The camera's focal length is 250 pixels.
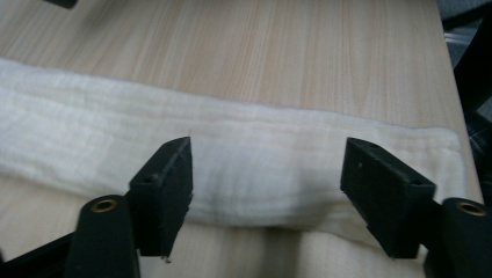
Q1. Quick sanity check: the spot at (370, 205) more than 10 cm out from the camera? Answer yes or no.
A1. no

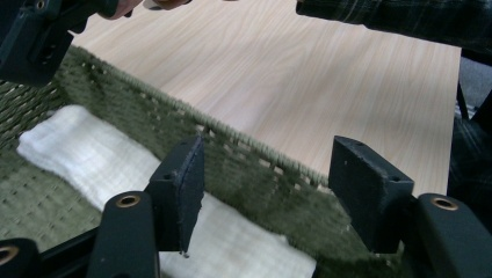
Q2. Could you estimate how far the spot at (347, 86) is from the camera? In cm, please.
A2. Roughly 37.1 cm from the viewpoint.

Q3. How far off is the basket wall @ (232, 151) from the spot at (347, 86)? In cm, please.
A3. About 26.6 cm.

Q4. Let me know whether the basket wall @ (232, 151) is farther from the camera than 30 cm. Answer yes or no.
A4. no

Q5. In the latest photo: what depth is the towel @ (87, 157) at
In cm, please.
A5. It's 25.7 cm away.

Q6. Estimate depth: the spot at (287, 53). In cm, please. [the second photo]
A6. The depth is 40.4 cm.

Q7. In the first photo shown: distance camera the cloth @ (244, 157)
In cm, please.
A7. 14.8 cm, roughly.

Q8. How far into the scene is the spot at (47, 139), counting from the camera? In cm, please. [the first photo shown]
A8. Maybe 15.3 cm.

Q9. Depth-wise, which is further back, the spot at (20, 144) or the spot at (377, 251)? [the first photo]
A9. The spot at (20, 144) is farther.

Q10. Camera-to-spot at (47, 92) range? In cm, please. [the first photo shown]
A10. About 16.8 cm.

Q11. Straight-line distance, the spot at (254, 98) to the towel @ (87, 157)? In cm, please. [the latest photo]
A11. It comes to 20.8 cm.

